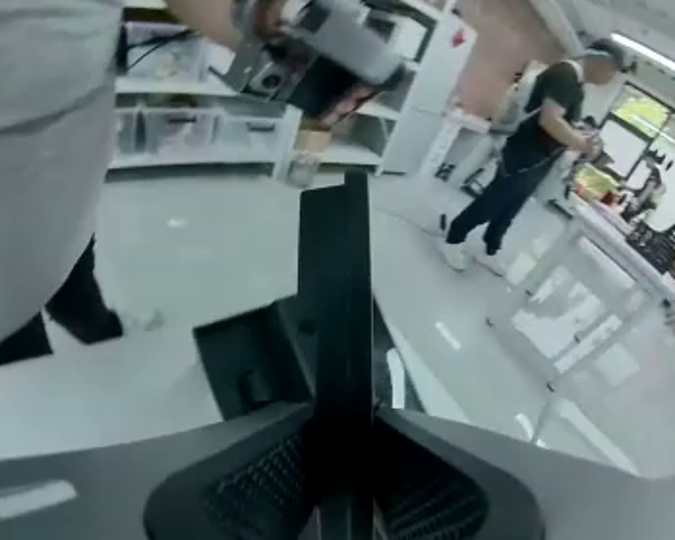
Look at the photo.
distance from the surface at (621, 275) to the surface at (438, 167) is roughly 2.5 m
distance from the surface at (432, 30) to the surface at (585, 357) is roughly 2.5 m
distance from the surface at (221, 240) to the surface at (550, 206) is roughly 5.3 m
The surface at (550, 206) appears at a camera distance of 4.4 m.
The camera is separated from the surface at (438, 167) by 3.2 m.
Looking through the camera, the surface at (238, 113) is about 1.6 m away.
The camera sees the surface at (621, 275) at a depth of 1.0 m.
The estimated depth of the surface at (221, 240) from the camera is 1.5 m.
